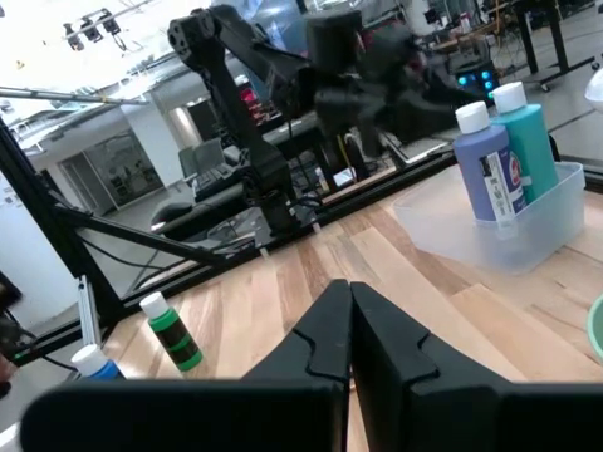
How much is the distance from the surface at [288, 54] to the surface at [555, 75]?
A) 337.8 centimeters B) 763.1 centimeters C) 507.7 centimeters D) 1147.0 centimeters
C
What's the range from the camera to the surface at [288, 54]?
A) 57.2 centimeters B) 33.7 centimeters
A
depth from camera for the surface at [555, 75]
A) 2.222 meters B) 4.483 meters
B
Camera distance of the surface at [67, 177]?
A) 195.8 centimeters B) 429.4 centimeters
B
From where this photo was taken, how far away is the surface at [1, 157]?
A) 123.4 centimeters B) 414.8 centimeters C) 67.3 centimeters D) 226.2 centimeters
C
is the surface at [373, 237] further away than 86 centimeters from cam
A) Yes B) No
B
